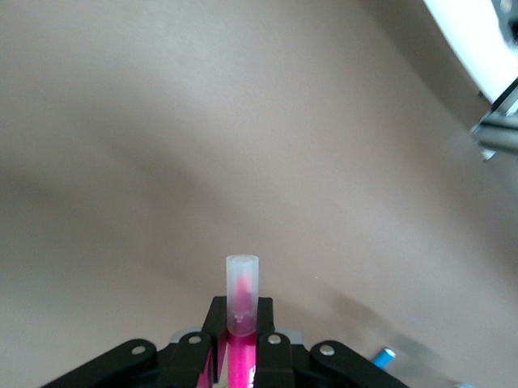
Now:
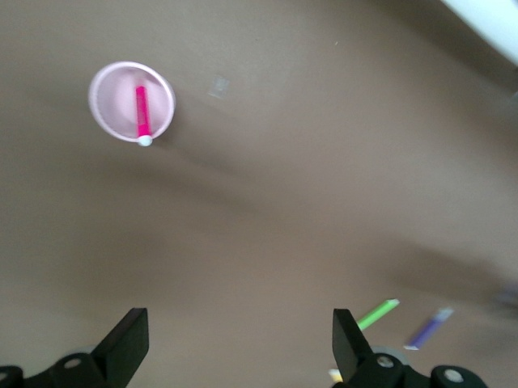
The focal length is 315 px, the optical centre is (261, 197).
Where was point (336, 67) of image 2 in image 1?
[223, 14]
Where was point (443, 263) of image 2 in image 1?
[338, 332]
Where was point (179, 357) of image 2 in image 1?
out of view
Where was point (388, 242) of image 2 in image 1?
[267, 292]
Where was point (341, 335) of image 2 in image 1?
on the gripper
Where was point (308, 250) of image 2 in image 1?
[146, 282]
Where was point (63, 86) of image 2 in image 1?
out of view
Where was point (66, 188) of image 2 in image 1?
out of view
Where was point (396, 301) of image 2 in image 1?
hidden
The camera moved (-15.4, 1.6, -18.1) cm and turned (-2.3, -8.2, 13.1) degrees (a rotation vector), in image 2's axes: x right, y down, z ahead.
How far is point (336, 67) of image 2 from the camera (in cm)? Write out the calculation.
In image 1: (223, 14)
Lens distortion: small
Without the rotation = (223, 14) rotated by (2.3, 8.2, -13.1) degrees = (225, 8)
Disparity in x = 225 - 336 = -111 px
Pixels from centre = 225 - 261 = -36 px
Depth = (focal length * move right - pixels from centre * move ahead) / disparity = (315 * (-15.4) - (-36) * (-18.1)) / (-111) = (-4851 - 651.6) / (-111) = -5502.6 / (-111) = 49.6 cm
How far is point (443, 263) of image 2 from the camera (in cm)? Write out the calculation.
In image 1: (338, 332)
Lens distortion: small
Without the rotation = (338, 332) rotated by (2.3, 8.2, -13.1) degrees = (415, 297)
Disparity in y = 297 - 263 = 34 px
Pixels from centre = 297 - 197 = 100 px
Depth = (focal length * move down - pixels from centre * move ahead) / disparity = (315 * 1.6 - 100 * (-18.1)) / 34 = (504 - (-1810)) / 34 = 2314 / 34 = 68.1 cm
